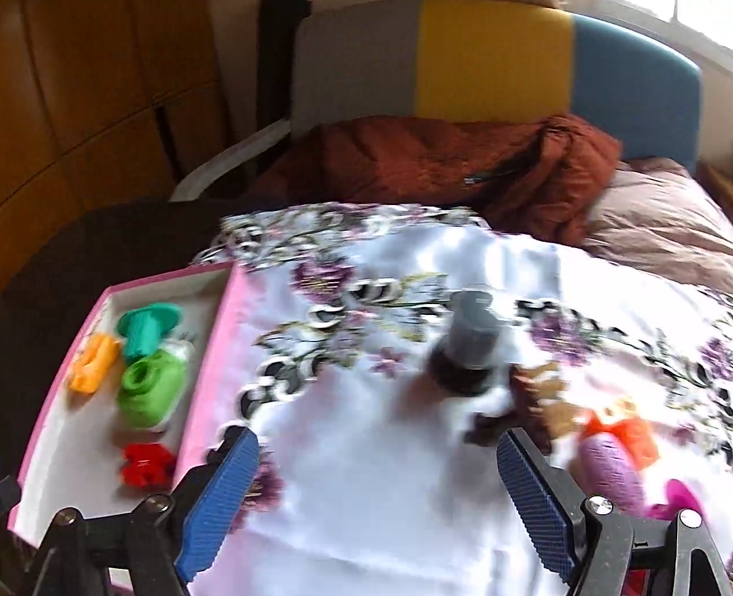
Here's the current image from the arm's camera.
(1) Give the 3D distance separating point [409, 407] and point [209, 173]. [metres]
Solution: Roughly 0.731 metres.
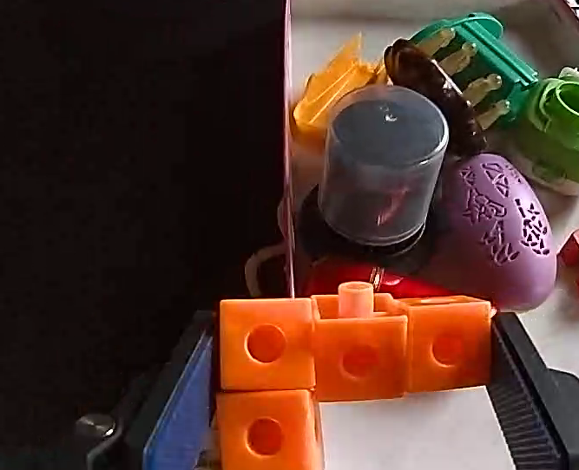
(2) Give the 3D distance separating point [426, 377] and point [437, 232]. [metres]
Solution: Roughly 0.117 metres.
